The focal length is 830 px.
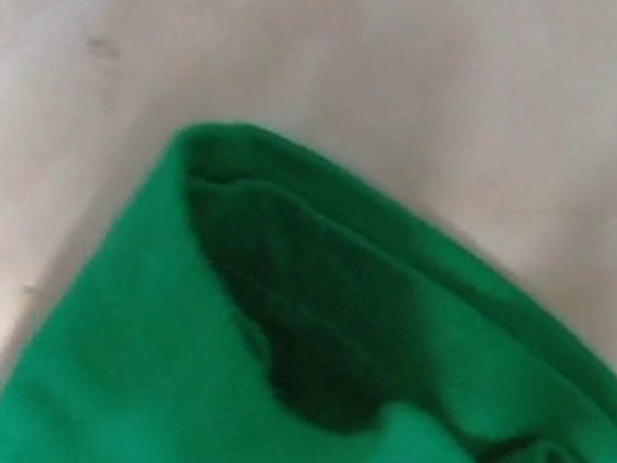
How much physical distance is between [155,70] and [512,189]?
48 millimetres

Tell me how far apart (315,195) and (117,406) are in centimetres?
4.4

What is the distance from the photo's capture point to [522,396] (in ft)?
0.348

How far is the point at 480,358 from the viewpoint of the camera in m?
0.106

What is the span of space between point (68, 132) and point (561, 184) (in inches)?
2.58

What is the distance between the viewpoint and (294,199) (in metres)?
0.106

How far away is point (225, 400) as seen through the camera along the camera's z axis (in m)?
0.116

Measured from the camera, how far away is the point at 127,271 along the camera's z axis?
0.114m

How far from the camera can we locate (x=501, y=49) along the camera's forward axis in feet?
0.323

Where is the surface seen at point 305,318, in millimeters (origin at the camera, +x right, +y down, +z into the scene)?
(0, 12, 110)

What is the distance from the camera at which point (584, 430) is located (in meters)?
0.105

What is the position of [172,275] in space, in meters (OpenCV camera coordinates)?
(-0.019, 0.006, 0.113)

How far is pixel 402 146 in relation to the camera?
10.4 cm

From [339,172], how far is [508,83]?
0.023 metres

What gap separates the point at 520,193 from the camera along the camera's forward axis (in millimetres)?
103

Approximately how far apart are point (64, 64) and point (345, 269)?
0.047 m

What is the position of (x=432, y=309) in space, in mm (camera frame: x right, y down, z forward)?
(16, 10, 106)
